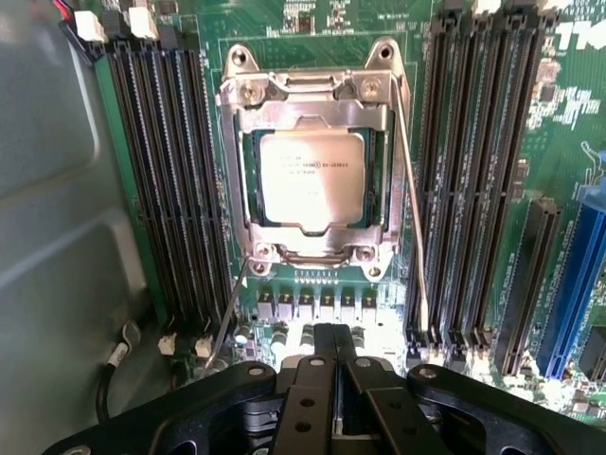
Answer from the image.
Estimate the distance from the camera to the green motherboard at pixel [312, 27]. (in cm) 13.9cm
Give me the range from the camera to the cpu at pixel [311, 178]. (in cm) 15.6cm
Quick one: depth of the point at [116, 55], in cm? 14.6cm
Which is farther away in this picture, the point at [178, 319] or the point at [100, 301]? the point at [178, 319]
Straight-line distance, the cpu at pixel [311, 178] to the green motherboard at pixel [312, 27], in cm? 5.7cm
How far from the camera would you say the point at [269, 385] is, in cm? 9.9cm
